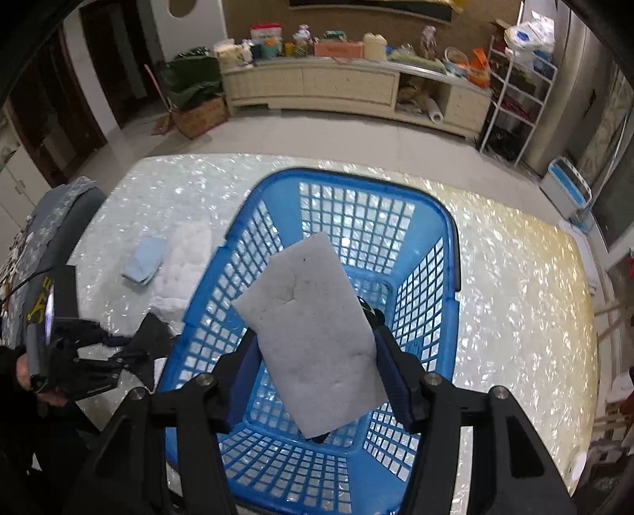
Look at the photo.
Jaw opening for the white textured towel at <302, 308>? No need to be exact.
Around 5 centimetres.
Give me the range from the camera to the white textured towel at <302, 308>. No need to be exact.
Around 10 centimetres.
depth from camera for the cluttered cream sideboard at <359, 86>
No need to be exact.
Around 113 centimetres.
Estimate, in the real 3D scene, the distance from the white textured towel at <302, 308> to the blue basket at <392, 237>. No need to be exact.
Around 17 centimetres.
